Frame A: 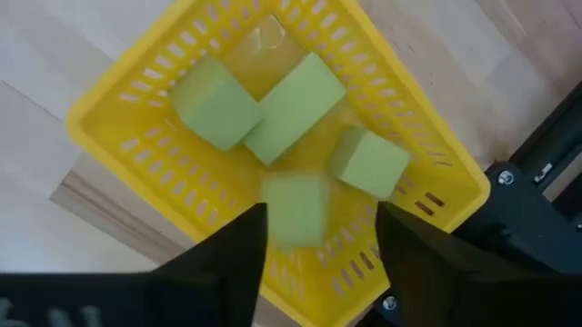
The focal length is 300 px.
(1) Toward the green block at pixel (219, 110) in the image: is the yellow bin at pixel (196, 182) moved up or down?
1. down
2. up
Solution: 2
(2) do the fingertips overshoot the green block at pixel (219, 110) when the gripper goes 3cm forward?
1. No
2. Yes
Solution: 1
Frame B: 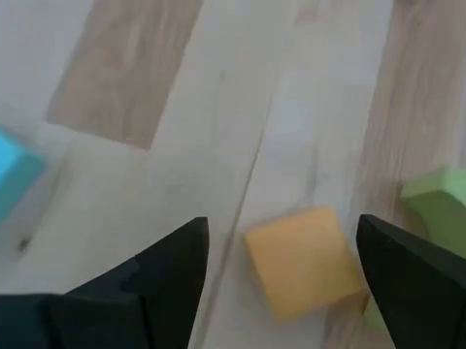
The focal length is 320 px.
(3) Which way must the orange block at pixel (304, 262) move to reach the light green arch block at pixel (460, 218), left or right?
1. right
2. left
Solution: 1
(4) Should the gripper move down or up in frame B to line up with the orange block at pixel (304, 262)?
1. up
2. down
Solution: 2
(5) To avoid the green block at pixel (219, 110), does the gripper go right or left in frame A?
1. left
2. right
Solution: 2
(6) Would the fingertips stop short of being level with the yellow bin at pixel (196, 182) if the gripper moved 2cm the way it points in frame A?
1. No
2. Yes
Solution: 2
